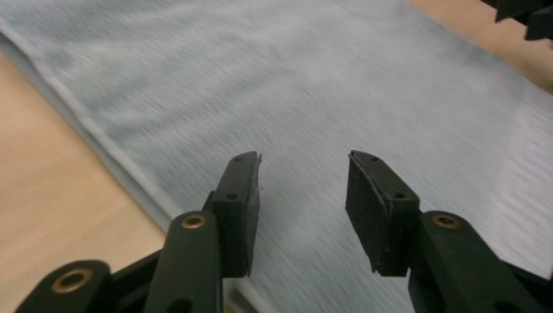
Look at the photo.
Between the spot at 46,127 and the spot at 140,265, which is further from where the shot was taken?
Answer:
the spot at 46,127
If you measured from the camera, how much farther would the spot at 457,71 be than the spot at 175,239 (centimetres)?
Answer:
22.9 centimeters
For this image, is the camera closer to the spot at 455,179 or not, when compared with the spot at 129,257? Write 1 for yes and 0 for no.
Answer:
0
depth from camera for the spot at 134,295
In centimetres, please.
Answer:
6.2 centimeters
